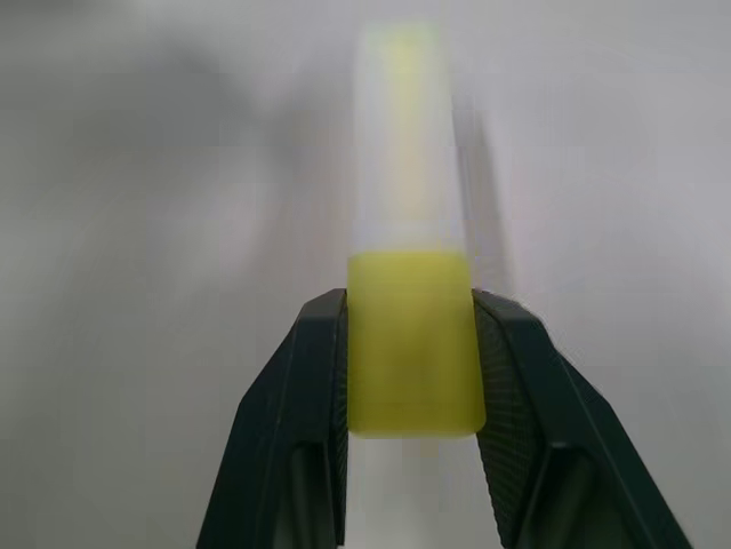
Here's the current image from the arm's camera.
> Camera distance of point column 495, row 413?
7.3 cm
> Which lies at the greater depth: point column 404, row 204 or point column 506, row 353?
Point column 404, row 204
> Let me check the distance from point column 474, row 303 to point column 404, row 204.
2.6 cm
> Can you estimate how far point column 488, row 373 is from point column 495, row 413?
0.7 cm
